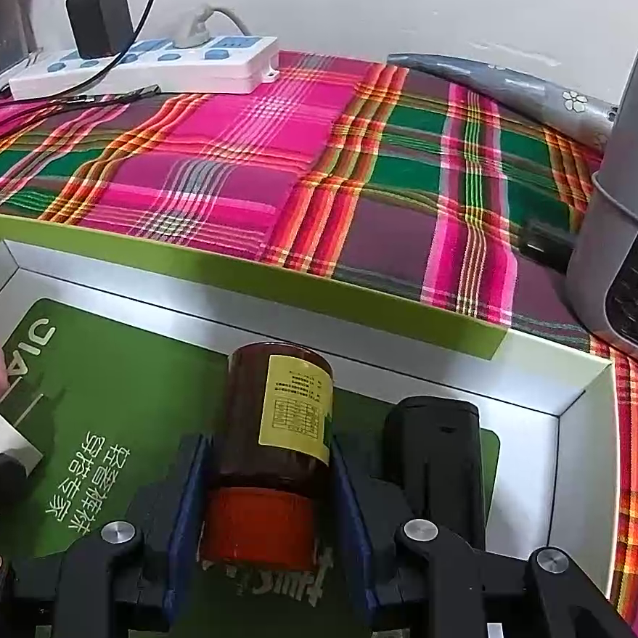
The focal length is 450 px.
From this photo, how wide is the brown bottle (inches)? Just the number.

1

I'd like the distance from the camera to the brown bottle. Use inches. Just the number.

4

